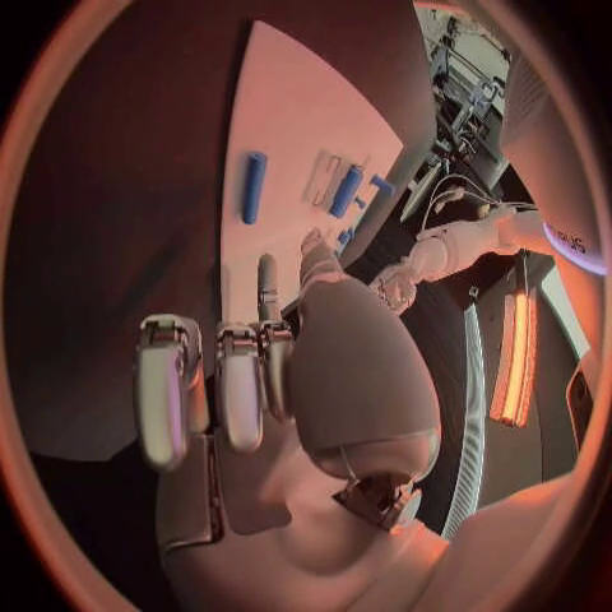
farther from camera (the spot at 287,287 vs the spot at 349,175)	the spot at 287,287
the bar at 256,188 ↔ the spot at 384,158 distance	29 cm
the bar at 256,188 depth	12 cm
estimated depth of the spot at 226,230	14 cm
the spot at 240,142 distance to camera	10 cm
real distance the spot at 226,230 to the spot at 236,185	4 cm
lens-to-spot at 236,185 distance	12 cm
